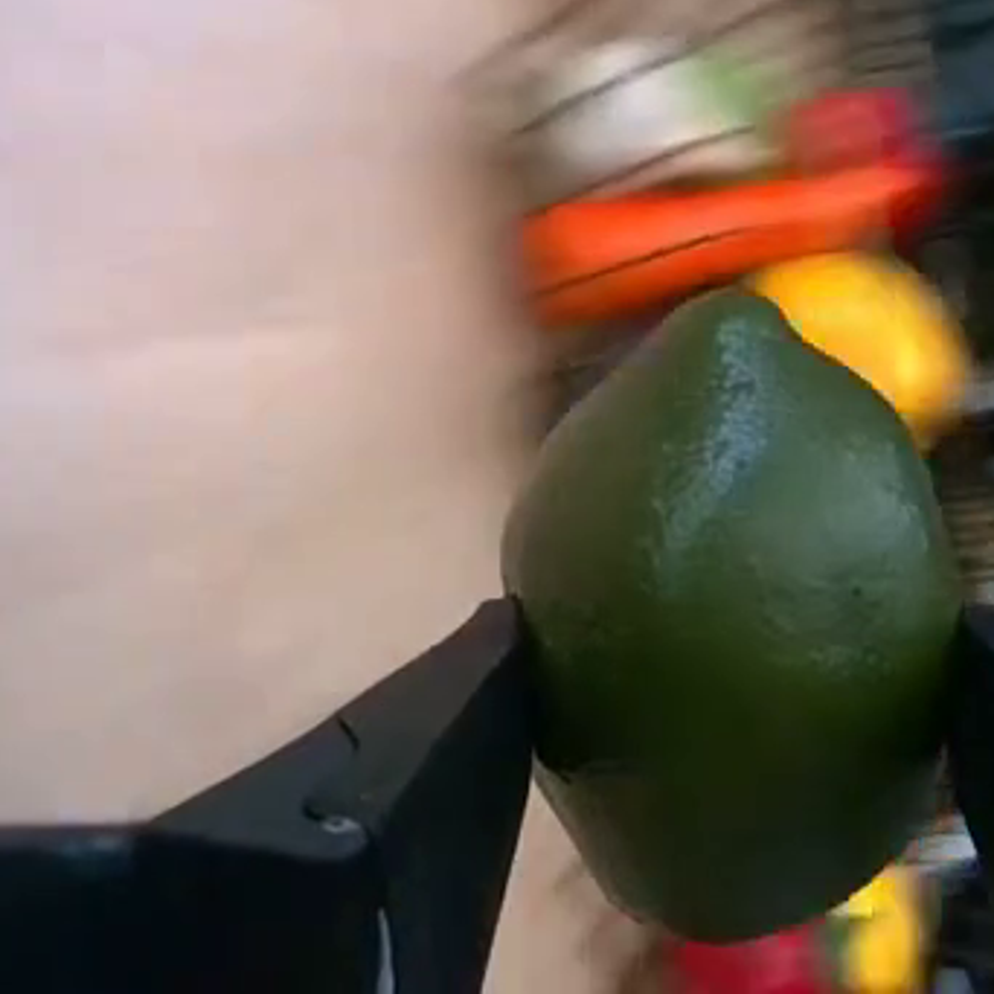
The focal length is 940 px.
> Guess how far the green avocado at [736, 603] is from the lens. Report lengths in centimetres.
Depth: 8.5 cm.
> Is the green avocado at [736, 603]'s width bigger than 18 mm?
yes
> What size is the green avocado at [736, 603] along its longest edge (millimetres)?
My estimate is 65 mm.
